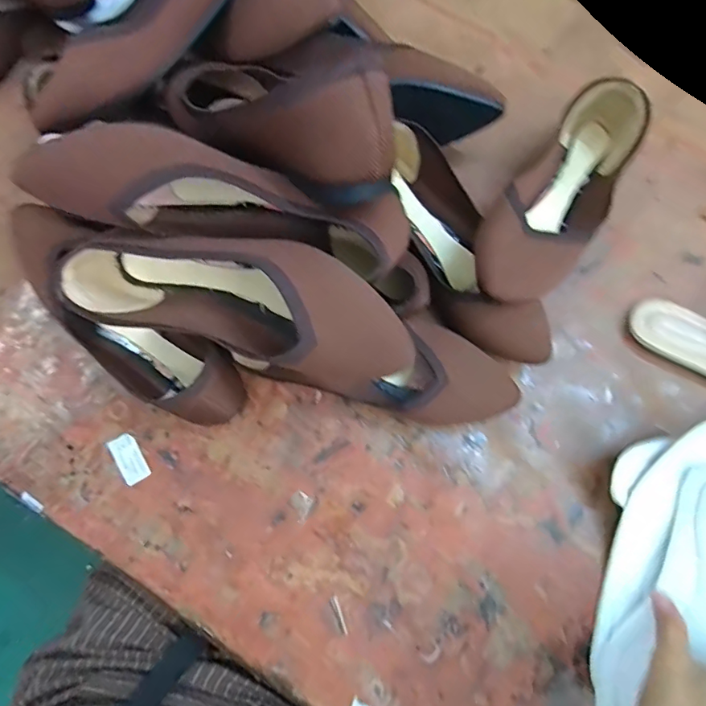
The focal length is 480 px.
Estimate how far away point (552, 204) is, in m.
0.38
